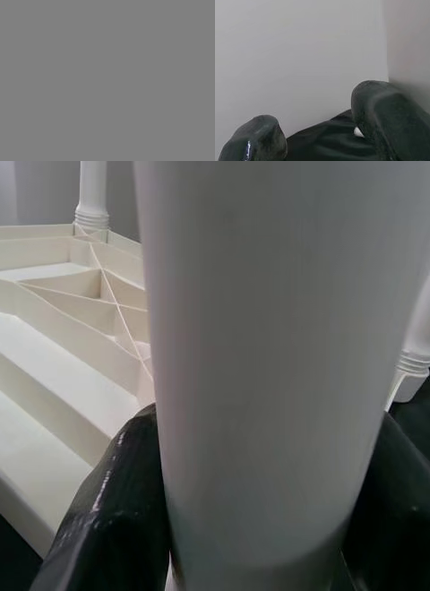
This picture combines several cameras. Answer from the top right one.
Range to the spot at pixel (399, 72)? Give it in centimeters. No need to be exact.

That's 10 centimeters.

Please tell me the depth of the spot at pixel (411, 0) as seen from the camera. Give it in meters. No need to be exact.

Its depth is about 0.09 meters.

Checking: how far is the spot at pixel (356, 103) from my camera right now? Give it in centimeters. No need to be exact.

The spot at pixel (356, 103) sits about 9 centimeters away.

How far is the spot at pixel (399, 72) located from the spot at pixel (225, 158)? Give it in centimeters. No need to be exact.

About 6 centimeters apart.

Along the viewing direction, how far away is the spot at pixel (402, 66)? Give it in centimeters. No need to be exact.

The depth is 9 centimeters.

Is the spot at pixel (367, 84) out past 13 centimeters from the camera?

nope

